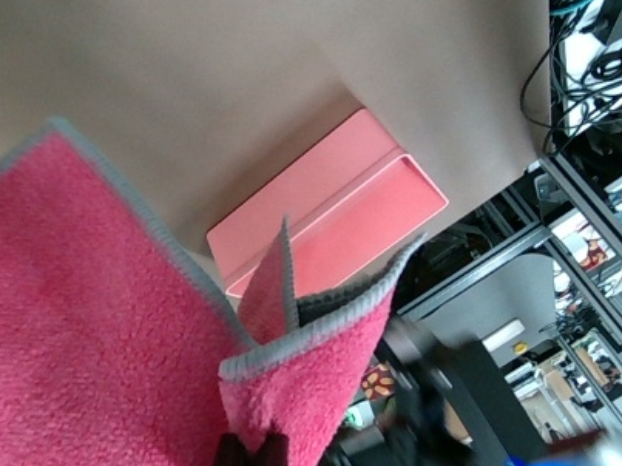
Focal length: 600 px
Question: Would the spot at pixel 329,304 be farther from the viewpoint than the spot at pixel 269,118? Write 1 for yes and 0 for no.
Answer: 0

Question: What's the as-the-crow-flies distance from the spot at pixel 207,459 to the spot at pixel 243,125, in metres?
Answer: Approximately 0.561 m.

Question: At what distance from the camera does the spot at pixel 207,459 appear, in metres?
Answer: Its depth is about 0.160 m.

Question: What distance is the spot at pixel 19,60 from the camera at, in metres?
Answer: Depth: 0.484 m.

Question: How far from the camera would you say the spot at pixel 243,125 is, in metres?
Answer: Looks like 0.687 m.

Question: How far are the spot at pixel 269,118 and the spot at pixel 292,420 from each other, in metres?
Answer: I'd say 0.582 m.

Question: Between the spot at pixel 400,193 and the spot at pixel 292,420, what's closest to the camera?
Answer: The spot at pixel 292,420, it seems.

